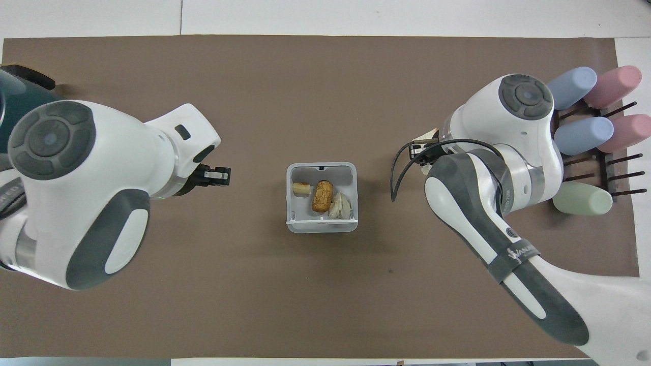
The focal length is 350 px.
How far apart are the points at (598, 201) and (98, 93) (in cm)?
119.4
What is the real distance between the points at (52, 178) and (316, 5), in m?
0.81
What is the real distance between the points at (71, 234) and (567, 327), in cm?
48.2
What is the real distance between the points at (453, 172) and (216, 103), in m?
0.64
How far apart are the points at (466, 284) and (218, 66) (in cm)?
81.5
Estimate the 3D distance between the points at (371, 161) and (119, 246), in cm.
63.0
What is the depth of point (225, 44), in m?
0.89
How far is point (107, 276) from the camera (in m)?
0.34
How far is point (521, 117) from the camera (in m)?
0.43
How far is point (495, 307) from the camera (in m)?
0.82
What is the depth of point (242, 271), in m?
0.84
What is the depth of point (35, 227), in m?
0.30
